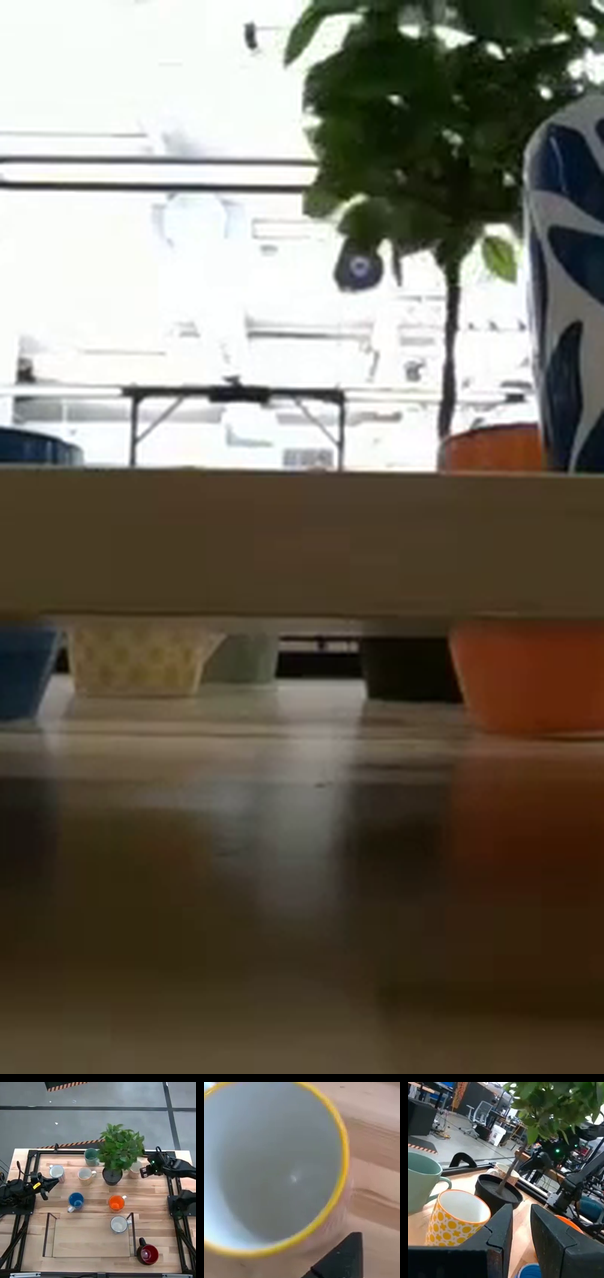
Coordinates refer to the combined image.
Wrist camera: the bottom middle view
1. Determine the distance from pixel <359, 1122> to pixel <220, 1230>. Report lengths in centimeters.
14.7 cm
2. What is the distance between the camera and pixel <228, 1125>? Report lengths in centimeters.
16.4 cm
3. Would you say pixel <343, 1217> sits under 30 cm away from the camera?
Yes
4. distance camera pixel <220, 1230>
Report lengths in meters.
0.151 m
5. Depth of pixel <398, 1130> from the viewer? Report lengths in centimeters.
23.5 cm
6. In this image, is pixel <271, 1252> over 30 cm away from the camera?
No
